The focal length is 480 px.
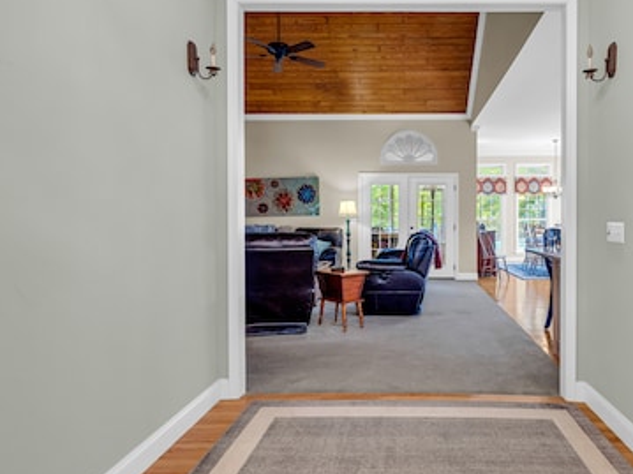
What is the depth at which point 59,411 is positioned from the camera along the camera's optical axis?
1803mm

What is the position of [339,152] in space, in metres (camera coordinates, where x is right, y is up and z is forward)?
(0.49, 1.57, 8.97)

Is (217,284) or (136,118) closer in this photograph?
(136,118)

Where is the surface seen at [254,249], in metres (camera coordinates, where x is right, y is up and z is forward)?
(-0.54, -0.11, 4.85)

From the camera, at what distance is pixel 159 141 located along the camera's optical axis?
2.40 meters

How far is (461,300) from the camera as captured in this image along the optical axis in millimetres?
6341

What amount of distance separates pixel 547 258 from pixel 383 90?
5.29 meters

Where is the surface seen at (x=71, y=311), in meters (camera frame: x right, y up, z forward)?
(-0.80, -0.25, 1.85)

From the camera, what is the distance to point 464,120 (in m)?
8.48

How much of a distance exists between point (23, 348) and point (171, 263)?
91cm

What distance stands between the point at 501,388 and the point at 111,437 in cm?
211

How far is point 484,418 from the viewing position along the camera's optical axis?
8.21 ft

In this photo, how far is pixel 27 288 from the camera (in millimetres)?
1659

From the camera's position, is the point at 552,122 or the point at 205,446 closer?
the point at 205,446

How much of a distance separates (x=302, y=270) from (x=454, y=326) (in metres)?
1.62

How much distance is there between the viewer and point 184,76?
262 cm

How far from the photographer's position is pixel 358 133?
8.88 meters

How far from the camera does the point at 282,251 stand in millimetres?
4809

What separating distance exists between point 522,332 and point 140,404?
3402 millimetres

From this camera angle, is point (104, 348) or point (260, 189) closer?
point (104, 348)

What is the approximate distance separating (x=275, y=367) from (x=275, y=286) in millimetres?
1290

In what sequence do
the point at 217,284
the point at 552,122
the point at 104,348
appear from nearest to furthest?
the point at 104,348 → the point at 217,284 → the point at 552,122

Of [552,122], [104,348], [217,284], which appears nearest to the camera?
[104,348]
